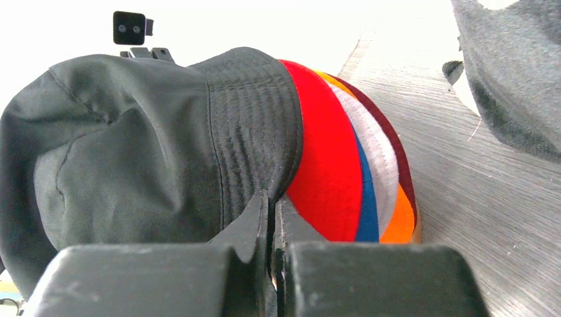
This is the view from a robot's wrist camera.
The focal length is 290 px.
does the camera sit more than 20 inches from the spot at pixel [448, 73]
no

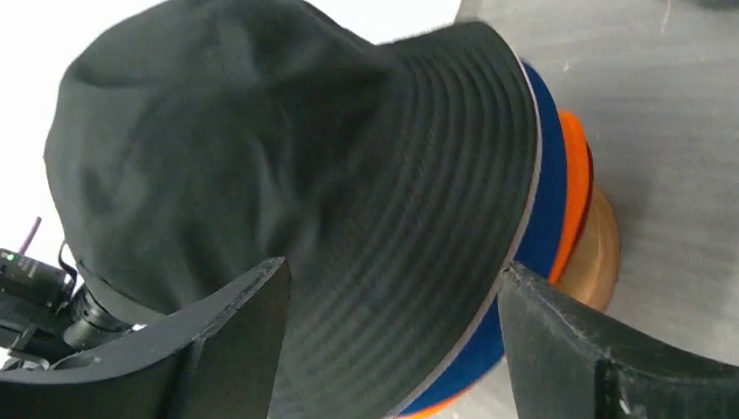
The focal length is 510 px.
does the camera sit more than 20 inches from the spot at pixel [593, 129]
no

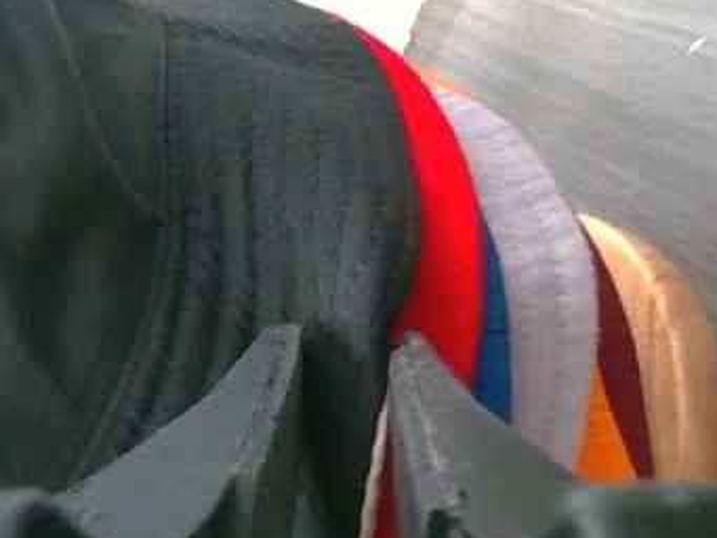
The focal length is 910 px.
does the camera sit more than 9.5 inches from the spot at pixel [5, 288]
no

